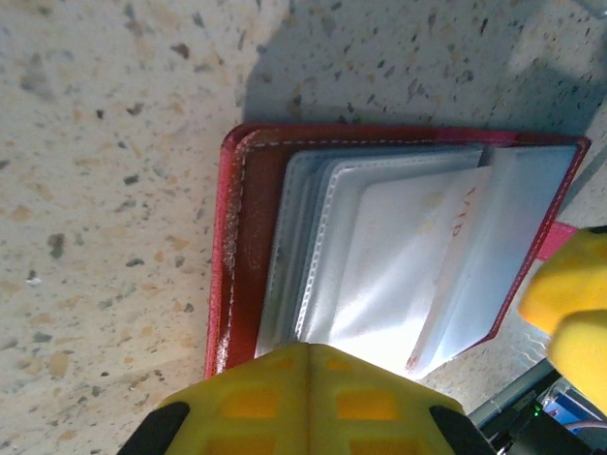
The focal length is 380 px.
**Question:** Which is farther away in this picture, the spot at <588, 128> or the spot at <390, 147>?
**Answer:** the spot at <588, 128>

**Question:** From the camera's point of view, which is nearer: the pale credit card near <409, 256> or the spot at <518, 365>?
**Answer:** the pale credit card near <409, 256>

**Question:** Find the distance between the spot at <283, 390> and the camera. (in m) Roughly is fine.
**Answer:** 0.07 m

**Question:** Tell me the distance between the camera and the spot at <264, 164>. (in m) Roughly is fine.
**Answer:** 0.07 m

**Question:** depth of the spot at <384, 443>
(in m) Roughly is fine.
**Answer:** 0.06 m

